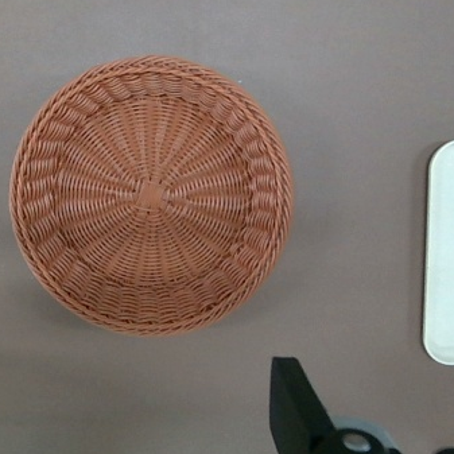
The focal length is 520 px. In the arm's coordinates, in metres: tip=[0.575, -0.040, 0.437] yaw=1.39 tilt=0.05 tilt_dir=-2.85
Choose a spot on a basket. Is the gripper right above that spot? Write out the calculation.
Basket: at (150, 194)
Spot straight below the gripper: (156, 199)
Offset right in the picture ≈ -0.007 m
Offset up in the picture ≈ 0.006 m
Picture right, in the arm's axes = (cos(yaw), sin(yaw)) = (cos(1.39), sin(1.39)) = (0.180, 0.984)
Picture up, in the arm's axes = (-sin(yaw), cos(yaw)) = (-0.984, 0.180)
Move = offset right × picture right + offset up × picture up = -0.007 × (0.180, 0.984) + 0.006 × (-0.984, 0.180) = (-0.007, -0.006) m
Goal = tip + move = (0.575, -0.040) + (-0.007, -0.006) = (0.568, -0.046) m
Distance to move = √((-0.007)² + (-0.006)²) = 0.009 m
Lined up (within 0.02 m)? 0.009 < 0.02, so yes
